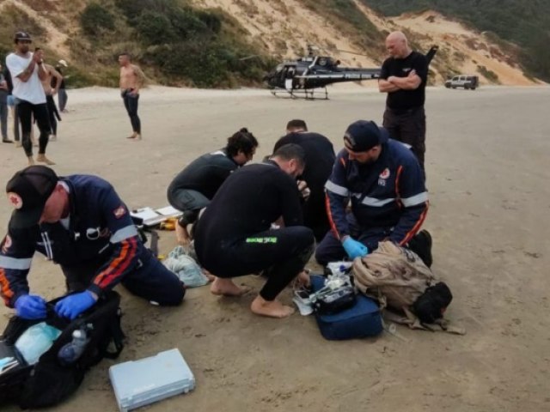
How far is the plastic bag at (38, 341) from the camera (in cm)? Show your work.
Edges: (59, 329), (27, 364)
Actual size: about 23.7 cm
Apparent size = sqrt((59 - 27)^2 + (364 - 329)^2) = 47 px
Focal length: about 540 px
Depth = focal length * actual size / apparent size = 540 * 23.7 / 47 = 272.3 cm
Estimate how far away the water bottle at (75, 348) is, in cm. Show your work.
Edges: (86, 330), (61, 363)
Actual size: about 20.5 cm
Apparent size = sqrt((86 - 61)^2 + (363 - 330)^2) = 41 px
Depth = focal length * actual size / apparent size = 540 * 20.5 / 41 = 270.0 cm
